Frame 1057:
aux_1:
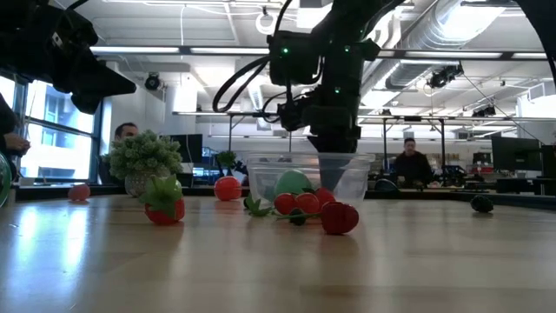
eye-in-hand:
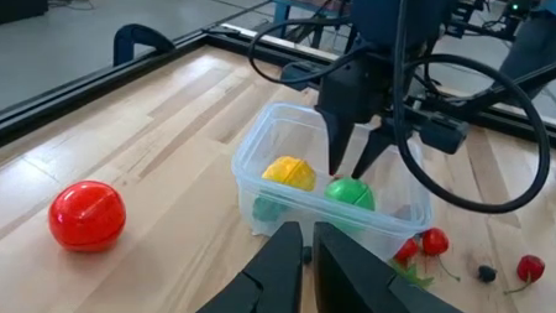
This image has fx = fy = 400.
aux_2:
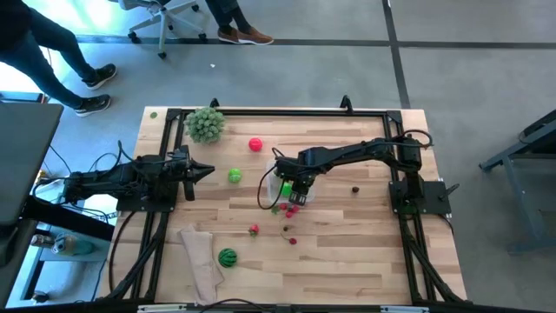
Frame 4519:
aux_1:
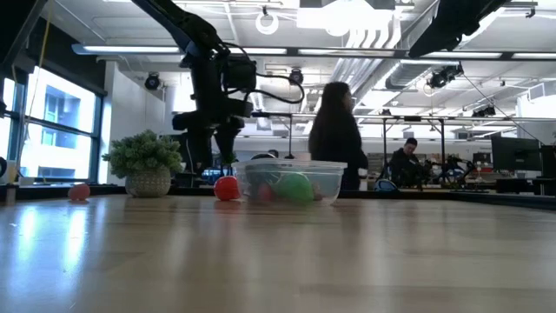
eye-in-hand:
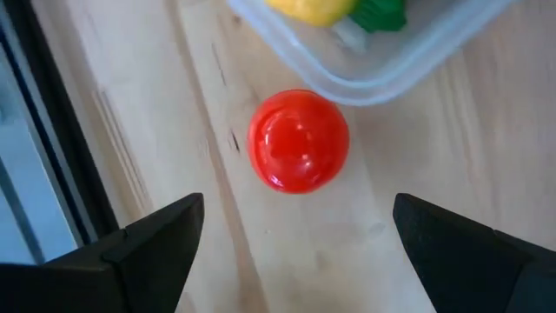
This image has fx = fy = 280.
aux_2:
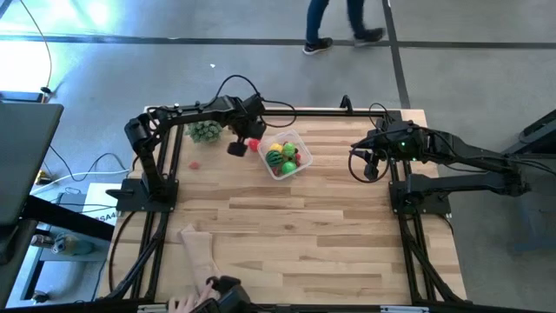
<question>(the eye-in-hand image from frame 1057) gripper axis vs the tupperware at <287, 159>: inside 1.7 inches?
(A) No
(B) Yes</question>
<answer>A</answer>
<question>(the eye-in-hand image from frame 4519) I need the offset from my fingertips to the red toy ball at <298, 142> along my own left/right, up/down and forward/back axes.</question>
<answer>left by 0.1 inches / up by 0.7 inches / forward by 1.3 inches</answer>
